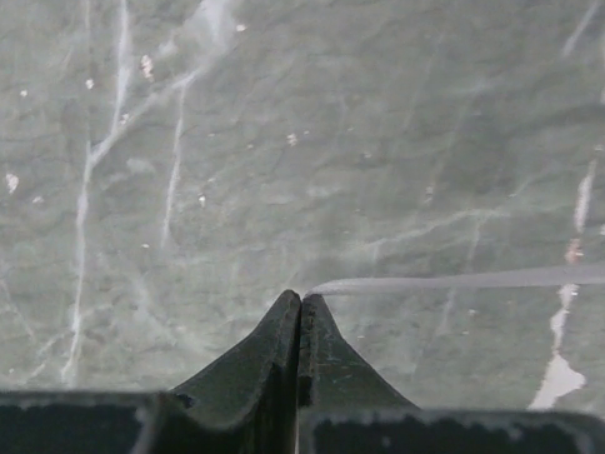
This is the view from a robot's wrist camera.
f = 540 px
Camera-to-pixel (x=180, y=50) range? Measure in cm. -> I'd estimate 16.4 cm.
Compute the depth of pixel (x=73, y=150) in camera coordinates. Measure in cm. -> Roughly 18.3 cm.
Taking pixel (x=189, y=385) as the closer one, how much farther is pixel (x=329, y=13)? Measure in cm. -> Approximately 6.8 cm.
Looking at this photo, what's the depth of pixel (x=135, y=93)? Measure in cm. -> Its depth is about 17.1 cm.
Less than 30 cm between the lens and pixel (x=536, y=263)? -> yep
